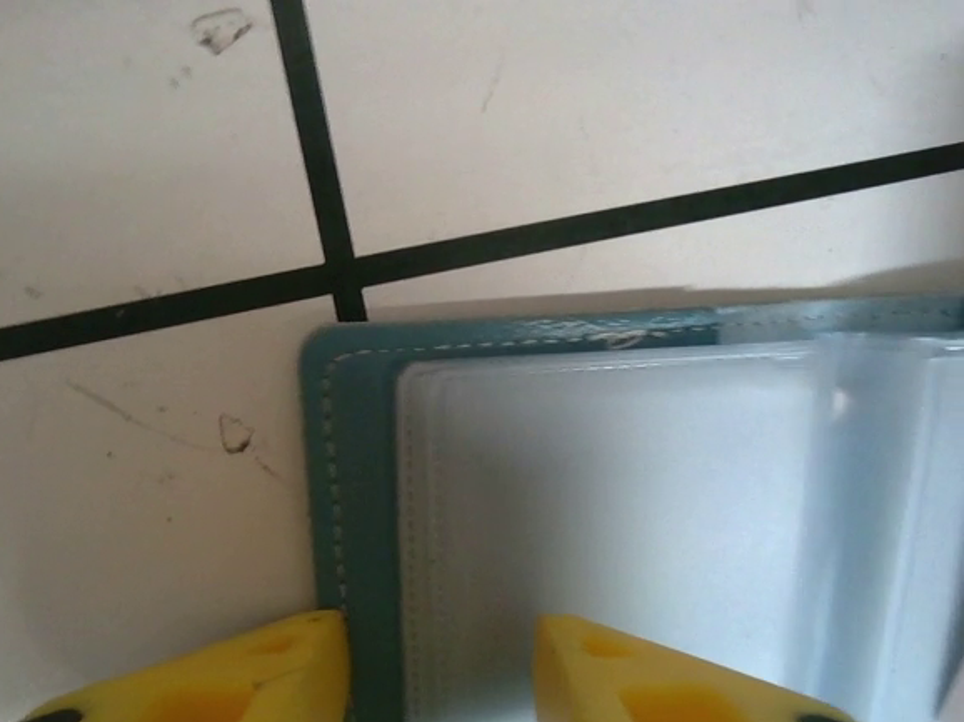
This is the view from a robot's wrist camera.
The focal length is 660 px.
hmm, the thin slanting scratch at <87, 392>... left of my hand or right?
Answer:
Left.
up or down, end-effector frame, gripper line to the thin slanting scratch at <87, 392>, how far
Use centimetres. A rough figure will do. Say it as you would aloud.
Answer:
Up: four centimetres.
